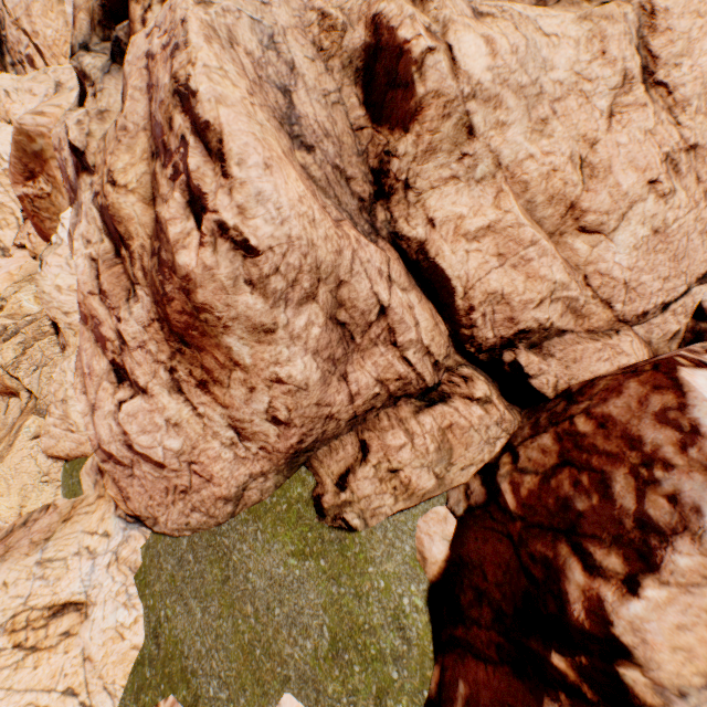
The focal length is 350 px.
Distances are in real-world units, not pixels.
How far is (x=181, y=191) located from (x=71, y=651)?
7684 millimetres

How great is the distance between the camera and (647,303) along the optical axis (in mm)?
4910

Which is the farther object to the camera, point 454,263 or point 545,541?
point 454,263

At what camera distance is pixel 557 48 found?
169 inches

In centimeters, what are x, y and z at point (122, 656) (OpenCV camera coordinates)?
(-395, 517, 603)

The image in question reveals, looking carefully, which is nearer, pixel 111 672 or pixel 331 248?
pixel 331 248

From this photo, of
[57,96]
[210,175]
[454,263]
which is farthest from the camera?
[57,96]

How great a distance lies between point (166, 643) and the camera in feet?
19.1

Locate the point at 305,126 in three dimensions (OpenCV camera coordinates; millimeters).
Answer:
(-586, -2769, 4312)

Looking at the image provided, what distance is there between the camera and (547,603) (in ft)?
11.0

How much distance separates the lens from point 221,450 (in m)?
5.33

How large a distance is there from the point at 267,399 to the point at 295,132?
332cm

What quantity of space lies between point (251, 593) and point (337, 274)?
16.0 ft

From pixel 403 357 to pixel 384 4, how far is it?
417 centimetres

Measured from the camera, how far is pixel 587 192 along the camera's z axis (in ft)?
15.0

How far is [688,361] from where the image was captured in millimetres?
3912

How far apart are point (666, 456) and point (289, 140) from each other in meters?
5.17

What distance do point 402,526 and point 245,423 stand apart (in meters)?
2.72

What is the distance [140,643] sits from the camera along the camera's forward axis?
6062 millimetres

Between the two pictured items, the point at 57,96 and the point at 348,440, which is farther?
the point at 57,96

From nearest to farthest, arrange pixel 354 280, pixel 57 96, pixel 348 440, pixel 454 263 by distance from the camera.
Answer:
pixel 354 280 < pixel 454 263 < pixel 348 440 < pixel 57 96

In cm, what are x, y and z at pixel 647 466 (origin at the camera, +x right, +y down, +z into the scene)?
(282, 108, 338)

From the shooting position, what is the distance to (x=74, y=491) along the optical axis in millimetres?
7781
